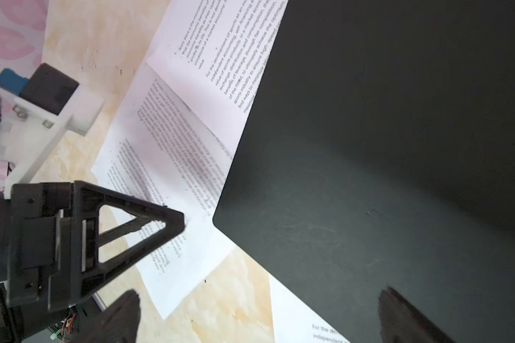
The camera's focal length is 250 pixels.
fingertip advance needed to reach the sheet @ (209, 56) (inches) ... 7
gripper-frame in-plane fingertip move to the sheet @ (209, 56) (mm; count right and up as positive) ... -40, 68
